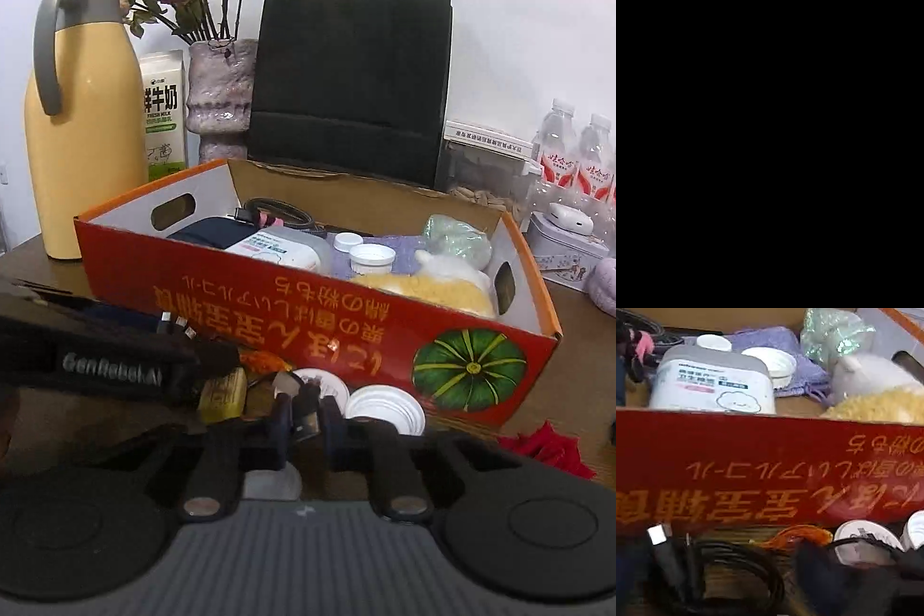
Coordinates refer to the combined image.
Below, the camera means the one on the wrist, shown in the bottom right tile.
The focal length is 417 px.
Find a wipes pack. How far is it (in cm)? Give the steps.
Pixel: (714, 383)
Edge pixels: (655, 377), (771, 382)
Apparent size = √((771 − 655)² + (382 − 377)²) = 116 px
True size ≈ 5.9 cm
Distance = focal length × true size / apparent size = 417 × 5.9 / 116 = 21.2 cm
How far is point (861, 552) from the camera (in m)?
0.180
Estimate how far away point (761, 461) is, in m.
0.156
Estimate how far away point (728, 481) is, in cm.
16.0
